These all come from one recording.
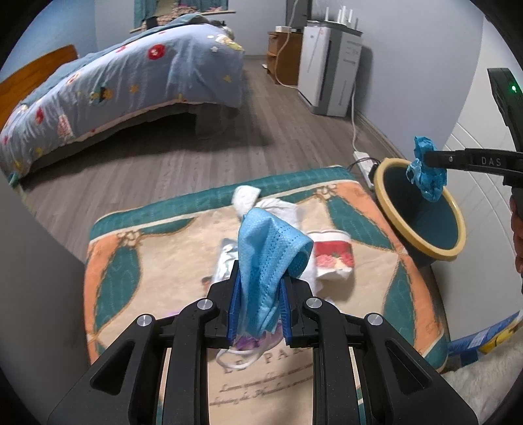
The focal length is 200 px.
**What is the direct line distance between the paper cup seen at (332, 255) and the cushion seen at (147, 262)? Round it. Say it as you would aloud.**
twenty-six centimetres

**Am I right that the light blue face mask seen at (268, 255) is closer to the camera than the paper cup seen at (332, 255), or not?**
yes

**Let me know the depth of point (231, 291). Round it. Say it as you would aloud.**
eight centimetres

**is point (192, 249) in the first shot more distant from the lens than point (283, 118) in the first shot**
no

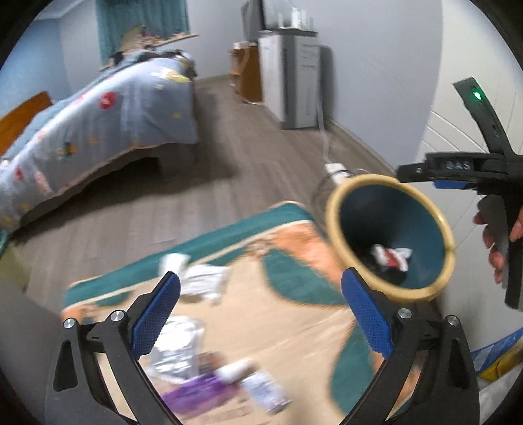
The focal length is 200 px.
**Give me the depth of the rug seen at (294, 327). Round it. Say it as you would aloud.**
twenty-two centimetres

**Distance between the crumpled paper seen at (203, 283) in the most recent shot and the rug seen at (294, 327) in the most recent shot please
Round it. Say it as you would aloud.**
fourteen centimetres

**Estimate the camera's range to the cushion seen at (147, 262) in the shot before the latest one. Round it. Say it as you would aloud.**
twenty-five centimetres

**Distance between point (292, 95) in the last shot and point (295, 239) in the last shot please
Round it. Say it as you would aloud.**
ninety-six centimetres

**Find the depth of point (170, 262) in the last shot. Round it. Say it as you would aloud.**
twenty-seven centimetres

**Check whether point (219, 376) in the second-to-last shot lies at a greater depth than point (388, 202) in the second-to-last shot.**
no

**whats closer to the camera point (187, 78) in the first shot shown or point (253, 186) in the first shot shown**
point (253, 186) in the first shot shown

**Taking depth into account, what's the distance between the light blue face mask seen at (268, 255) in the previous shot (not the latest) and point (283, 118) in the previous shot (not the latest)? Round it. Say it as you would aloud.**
one hundred nine centimetres

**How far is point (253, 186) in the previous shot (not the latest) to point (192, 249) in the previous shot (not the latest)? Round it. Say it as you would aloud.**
fourteen centimetres

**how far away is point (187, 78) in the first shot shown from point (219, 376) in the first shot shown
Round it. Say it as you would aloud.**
eighty-six centimetres

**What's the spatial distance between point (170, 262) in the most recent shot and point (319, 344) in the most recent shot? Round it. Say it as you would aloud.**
twenty-three centimetres

